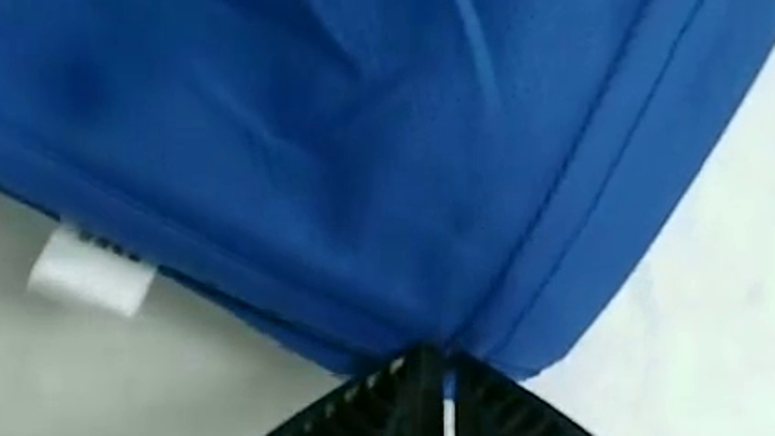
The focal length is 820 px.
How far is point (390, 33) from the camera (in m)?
0.128
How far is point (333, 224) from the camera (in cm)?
12.7
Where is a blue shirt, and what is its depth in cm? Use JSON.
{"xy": [379, 60], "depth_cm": 12.8}
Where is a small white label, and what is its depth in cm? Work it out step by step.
Location: (91, 271)
Edge pixels: (40, 253), (142, 301)
Span in the image = √((142 - 40)² + (301 - 253)²) = 113 px
Real span ≈ 1.6 cm
Depth = focal length · real span / span in the image = 820 · 1.6 / 113 = 11.6 cm
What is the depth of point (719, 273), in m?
0.136
